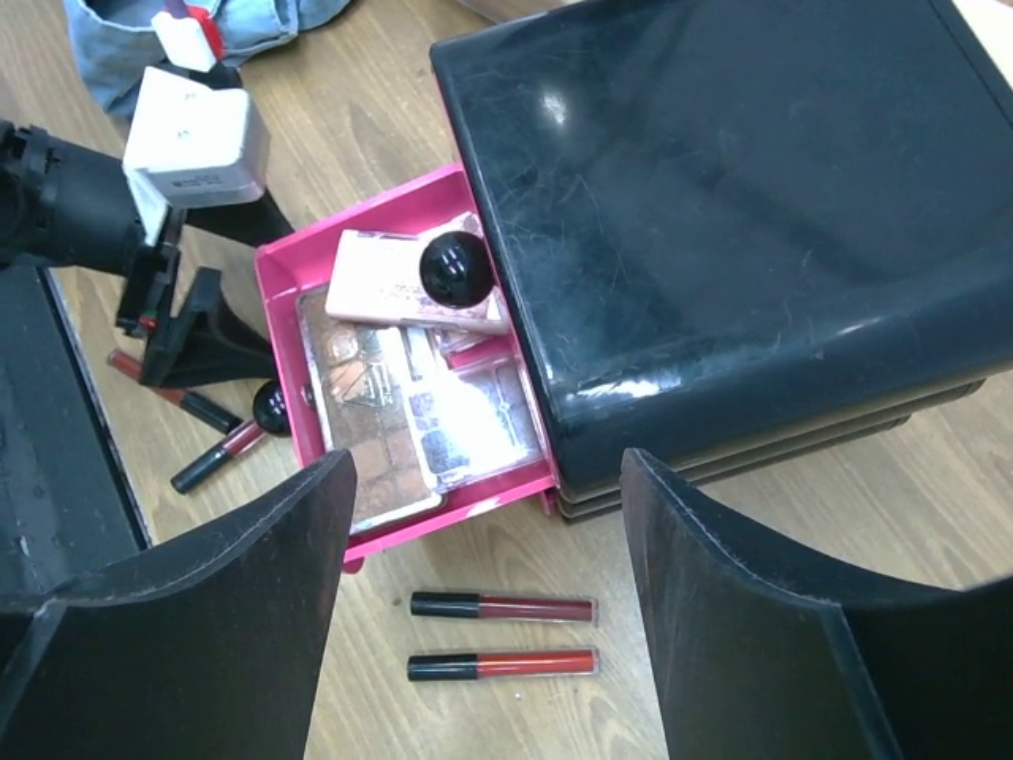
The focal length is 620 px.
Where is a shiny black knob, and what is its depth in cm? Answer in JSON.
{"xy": [455, 269], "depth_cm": 23.8}
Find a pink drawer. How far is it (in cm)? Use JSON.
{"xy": [293, 265], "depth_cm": 34.0}
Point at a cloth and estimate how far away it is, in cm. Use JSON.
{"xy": [114, 43], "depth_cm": 40.0}
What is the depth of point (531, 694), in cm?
33.6
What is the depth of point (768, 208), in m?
0.210
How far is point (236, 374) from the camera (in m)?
0.360
